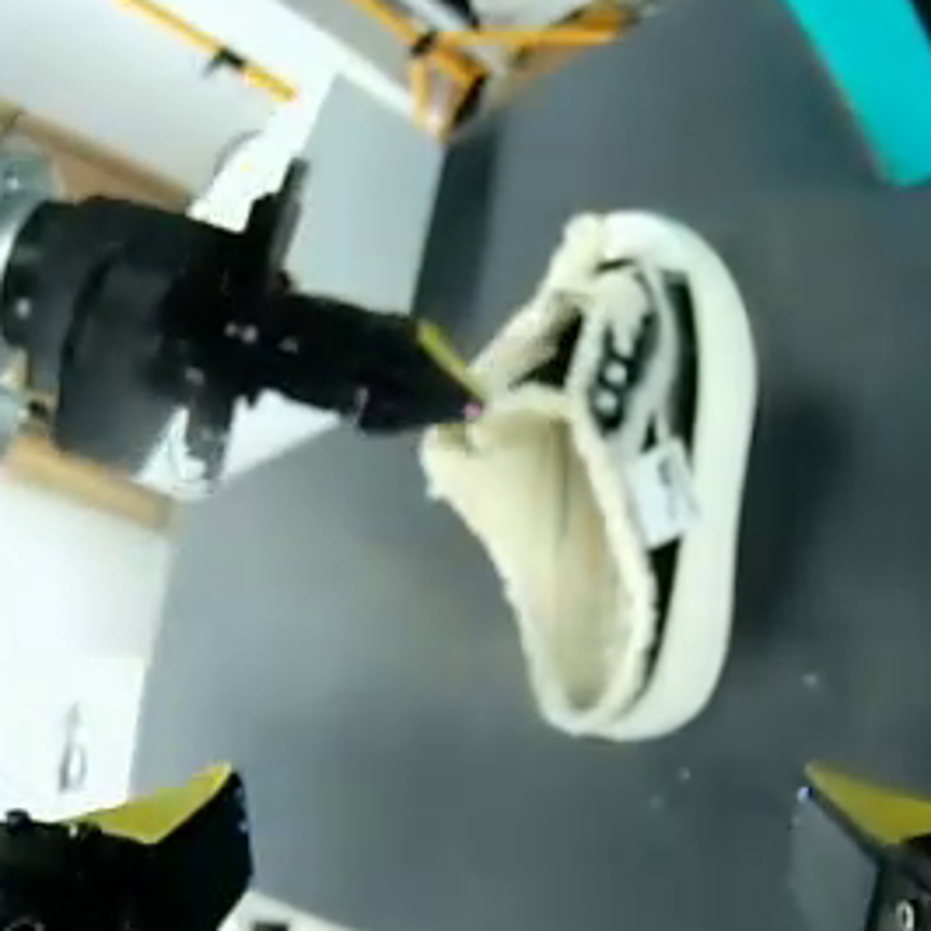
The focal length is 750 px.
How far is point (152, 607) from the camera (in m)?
1.494
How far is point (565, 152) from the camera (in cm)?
50.6
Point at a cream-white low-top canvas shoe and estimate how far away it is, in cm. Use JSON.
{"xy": [610, 484], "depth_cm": 26.5}
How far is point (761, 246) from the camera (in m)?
0.353
